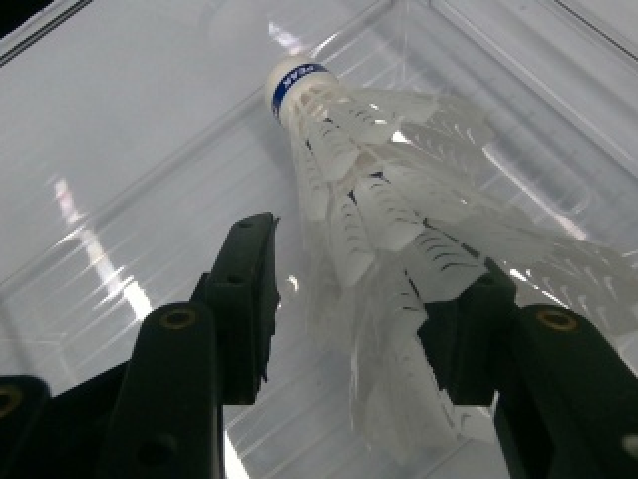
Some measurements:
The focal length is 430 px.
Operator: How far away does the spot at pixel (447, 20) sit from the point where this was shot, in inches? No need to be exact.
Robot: approximately 7 in
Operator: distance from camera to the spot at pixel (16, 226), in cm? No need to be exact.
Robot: approximately 19 cm
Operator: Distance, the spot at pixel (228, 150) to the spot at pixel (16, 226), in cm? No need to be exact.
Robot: approximately 10 cm
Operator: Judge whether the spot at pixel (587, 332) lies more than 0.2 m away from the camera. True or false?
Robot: false
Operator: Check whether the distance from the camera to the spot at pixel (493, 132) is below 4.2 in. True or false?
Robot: false
